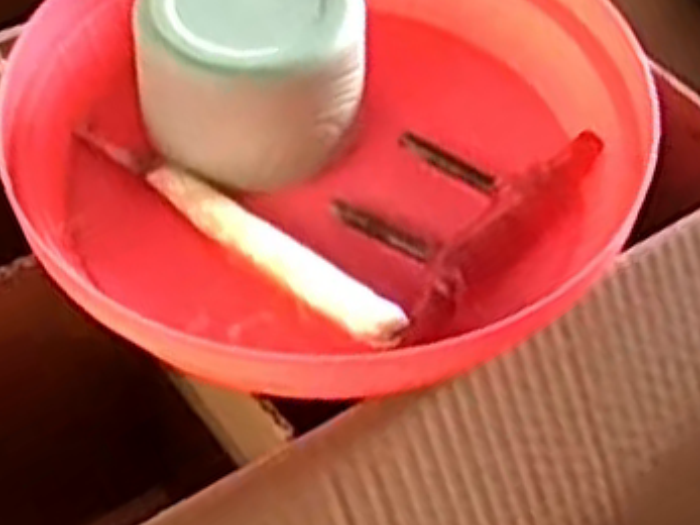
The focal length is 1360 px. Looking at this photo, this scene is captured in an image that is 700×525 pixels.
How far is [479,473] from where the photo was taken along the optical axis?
0.492 meters

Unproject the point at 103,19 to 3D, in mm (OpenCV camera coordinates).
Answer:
(-101, -99, 553)

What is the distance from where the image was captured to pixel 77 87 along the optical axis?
53.3cm

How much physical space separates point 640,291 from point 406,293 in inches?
3.78

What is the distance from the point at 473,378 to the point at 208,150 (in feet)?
0.419

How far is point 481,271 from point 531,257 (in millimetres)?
20

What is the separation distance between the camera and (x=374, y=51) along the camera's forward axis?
551 mm

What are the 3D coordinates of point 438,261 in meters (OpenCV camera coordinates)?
(0.031, 0.000, 0.484)

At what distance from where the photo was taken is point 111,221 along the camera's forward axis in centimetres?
50.9

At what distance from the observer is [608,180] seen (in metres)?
0.514

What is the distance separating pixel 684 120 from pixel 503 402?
154mm

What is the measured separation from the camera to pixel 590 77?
0.534 metres

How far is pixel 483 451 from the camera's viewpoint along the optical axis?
49.2 cm

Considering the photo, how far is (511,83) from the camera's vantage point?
556mm

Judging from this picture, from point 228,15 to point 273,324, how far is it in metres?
0.114

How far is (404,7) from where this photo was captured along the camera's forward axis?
587mm

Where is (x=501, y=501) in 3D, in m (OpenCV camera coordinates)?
(0.055, 0.087, 0.499)

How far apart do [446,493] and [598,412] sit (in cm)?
7.0
